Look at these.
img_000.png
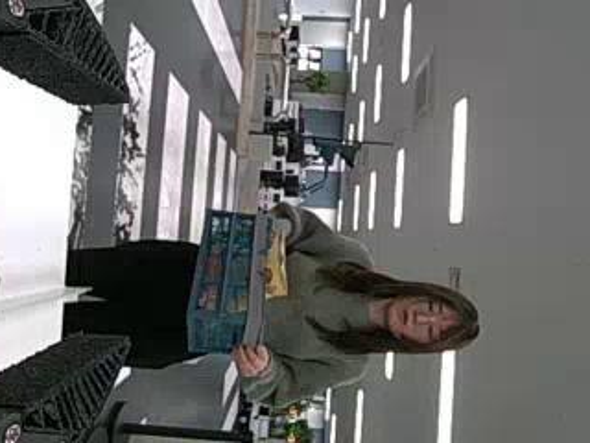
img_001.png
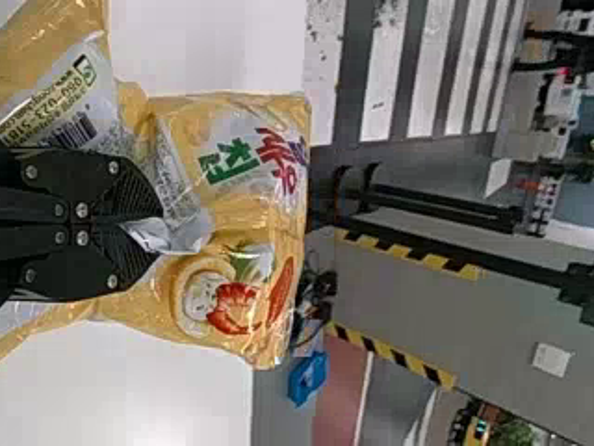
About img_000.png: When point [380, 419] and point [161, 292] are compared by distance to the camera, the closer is point [161, 292].
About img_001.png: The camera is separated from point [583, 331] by 5.7 feet.
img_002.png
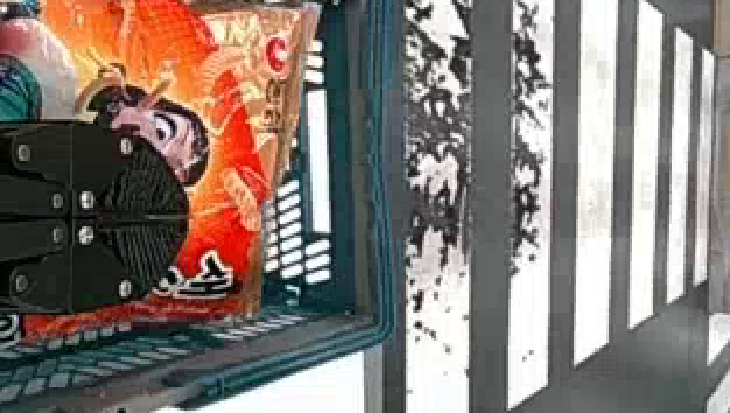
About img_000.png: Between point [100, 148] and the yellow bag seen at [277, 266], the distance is 5.3 feet.
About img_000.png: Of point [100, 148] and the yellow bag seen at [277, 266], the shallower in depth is the yellow bag seen at [277, 266].
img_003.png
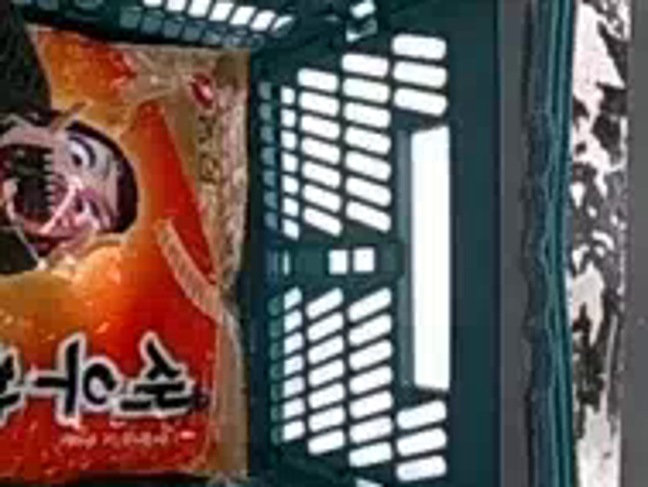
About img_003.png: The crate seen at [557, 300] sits 0.7 feet from the camera.
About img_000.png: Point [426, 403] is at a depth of 15.1 feet.
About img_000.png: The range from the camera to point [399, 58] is 23.2 feet.
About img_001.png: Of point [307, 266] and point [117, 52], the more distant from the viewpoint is point [307, 266].
